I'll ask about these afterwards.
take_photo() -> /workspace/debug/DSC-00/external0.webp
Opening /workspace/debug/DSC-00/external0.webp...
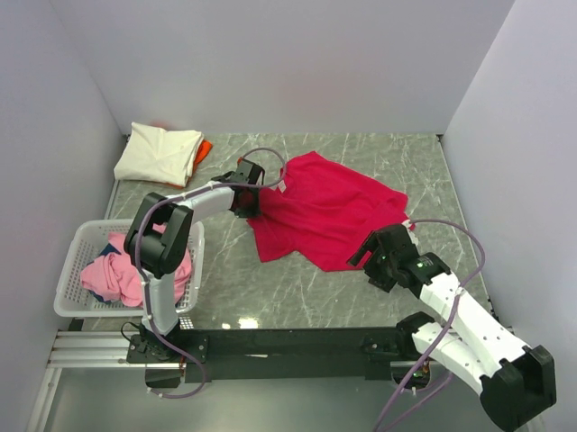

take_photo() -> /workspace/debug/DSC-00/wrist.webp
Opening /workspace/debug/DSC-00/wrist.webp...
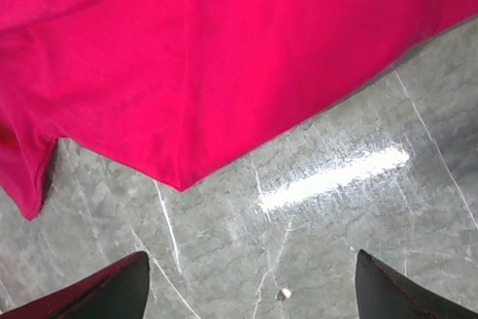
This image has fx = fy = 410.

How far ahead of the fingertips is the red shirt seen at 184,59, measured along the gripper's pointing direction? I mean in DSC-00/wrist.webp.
~4.1 inches.
